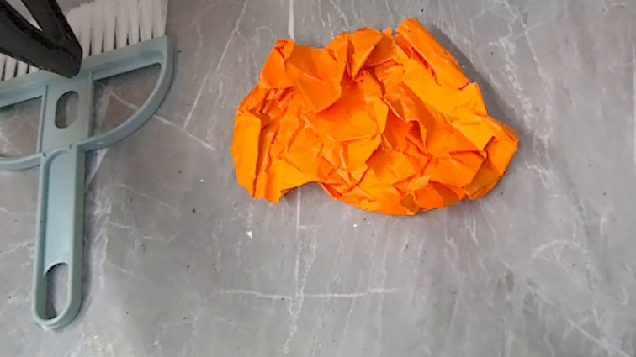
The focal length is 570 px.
Prompt: To pick up the orange paper scrap, how wide is it across?
Response: 0.115 metres

Prompt: How far does the orange paper scrap lie from the point of view of this shot?
Response: 0.248 metres

